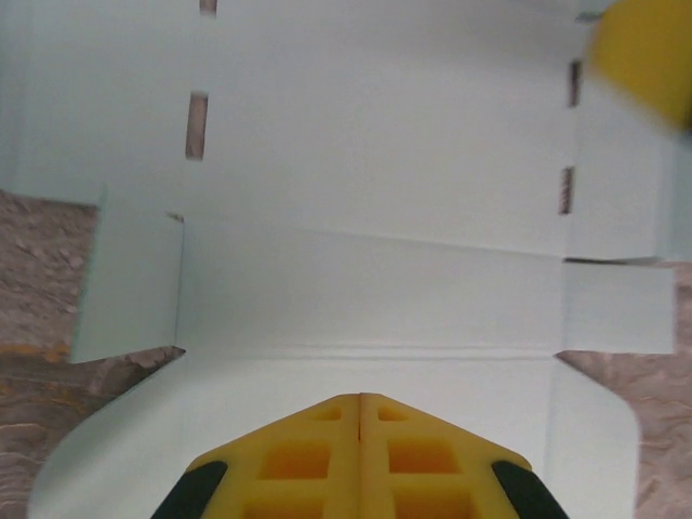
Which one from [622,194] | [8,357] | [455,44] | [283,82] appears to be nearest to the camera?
[8,357]

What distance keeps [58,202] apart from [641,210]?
0.23m

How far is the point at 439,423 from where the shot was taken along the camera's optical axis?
0.07m

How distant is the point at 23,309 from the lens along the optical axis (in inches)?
4.55

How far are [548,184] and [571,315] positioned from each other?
56 millimetres

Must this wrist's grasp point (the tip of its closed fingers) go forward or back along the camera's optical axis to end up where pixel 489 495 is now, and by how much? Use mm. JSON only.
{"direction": "back", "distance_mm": 38}

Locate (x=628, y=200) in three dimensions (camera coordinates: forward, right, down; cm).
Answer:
(19.0, 12.6, -2.7)

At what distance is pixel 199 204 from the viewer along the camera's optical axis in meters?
0.13

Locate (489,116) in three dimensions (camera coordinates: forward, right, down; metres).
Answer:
(0.166, 0.054, -0.056)

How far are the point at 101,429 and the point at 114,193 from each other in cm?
6.9

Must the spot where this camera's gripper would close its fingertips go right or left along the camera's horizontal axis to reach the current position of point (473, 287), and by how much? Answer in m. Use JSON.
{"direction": "right", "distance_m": 0.045}

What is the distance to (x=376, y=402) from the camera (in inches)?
3.31

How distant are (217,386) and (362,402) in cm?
6.7

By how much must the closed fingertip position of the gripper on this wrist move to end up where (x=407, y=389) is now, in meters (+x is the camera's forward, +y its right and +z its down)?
(0.061, 0.019, 0.012)

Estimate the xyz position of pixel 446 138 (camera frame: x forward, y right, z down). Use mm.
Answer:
(159, 36, -46)

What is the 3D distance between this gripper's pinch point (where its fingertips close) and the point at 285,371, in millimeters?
52

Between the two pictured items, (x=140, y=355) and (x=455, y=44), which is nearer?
(x=140, y=355)

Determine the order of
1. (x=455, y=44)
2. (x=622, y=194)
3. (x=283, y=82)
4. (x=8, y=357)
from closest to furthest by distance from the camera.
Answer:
(x=8, y=357), (x=283, y=82), (x=455, y=44), (x=622, y=194)

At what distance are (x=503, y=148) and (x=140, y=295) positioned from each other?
14.0 centimetres

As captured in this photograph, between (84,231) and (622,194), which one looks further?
(622,194)

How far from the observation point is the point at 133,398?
0.12 meters

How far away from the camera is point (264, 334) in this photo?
0.14 m

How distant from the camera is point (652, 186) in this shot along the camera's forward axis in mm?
196

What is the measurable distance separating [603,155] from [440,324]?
10.9 cm

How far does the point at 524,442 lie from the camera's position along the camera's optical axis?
0.562 feet

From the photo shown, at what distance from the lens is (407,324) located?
154 millimetres

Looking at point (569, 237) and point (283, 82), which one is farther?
point (569, 237)
